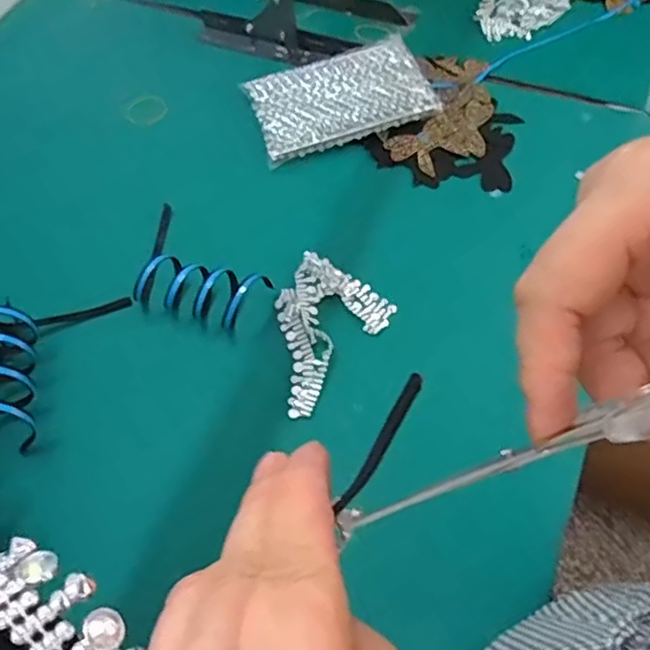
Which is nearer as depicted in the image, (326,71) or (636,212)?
(636,212)

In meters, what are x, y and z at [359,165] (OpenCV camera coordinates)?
(0.042, -0.190, 0.760)

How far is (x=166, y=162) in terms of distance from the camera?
30.64 inches

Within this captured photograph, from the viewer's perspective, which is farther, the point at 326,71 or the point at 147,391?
the point at 326,71

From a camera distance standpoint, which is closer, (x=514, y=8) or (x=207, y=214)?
(x=207, y=214)

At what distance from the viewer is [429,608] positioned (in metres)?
0.510

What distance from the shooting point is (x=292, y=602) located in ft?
0.423

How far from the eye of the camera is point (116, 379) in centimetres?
61.4

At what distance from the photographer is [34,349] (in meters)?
0.610

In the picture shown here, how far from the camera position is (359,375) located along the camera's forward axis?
0.612m

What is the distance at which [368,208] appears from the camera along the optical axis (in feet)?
2.395

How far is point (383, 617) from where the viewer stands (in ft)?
1.662

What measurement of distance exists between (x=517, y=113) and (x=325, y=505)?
746 millimetres

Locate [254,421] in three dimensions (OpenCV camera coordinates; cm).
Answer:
(-6.6, 9.0, 59.7)

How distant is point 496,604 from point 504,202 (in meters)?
0.420

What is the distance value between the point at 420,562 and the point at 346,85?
0.553 m

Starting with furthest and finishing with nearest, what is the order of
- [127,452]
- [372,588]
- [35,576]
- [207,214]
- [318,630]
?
[207,214]
[127,452]
[372,588]
[35,576]
[318,630]

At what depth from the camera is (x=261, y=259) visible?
73.4 centimetres

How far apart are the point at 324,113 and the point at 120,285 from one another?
1.026 ft

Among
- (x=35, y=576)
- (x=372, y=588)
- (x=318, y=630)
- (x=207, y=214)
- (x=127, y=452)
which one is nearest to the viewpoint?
(x=318, y=630)

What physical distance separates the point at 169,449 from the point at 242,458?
68mm

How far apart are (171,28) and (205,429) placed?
0.614m

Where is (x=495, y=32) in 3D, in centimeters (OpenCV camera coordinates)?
(23.4, -40.2, 87.7)
